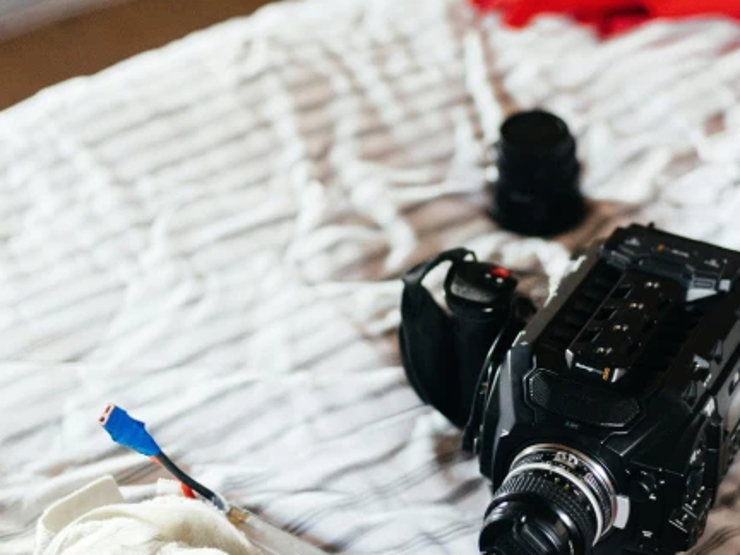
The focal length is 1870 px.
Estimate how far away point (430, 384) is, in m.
1.169
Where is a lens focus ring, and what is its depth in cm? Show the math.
Position in the image: (569, 482)
Edges: (523, 451), (614, 514)
Size in the image = sqrt((614 - 523)^2 + (514 - 451)^2) = 111 px
Physical size ≈ 6.1 cm
Depth = focal length * physical size / size in the image = 1870 * 6.1 / 111 = 102.8 cm
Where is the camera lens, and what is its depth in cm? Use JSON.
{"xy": [545, 518], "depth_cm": 100.8}
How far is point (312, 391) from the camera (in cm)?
120.5
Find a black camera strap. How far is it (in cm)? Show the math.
Position in the image: (430, 340)
Edges: (423, 262), (449, 420)
Size in the image = sqrt((449 - 423)^2 + (420 - 262)^2) = 160 px
Physical size ≈ 9.9 cm
Depth = focal length * physical size / size in the image = 1870 * 9.9 / 160 = 115.7 cm
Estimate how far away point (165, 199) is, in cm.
133.2
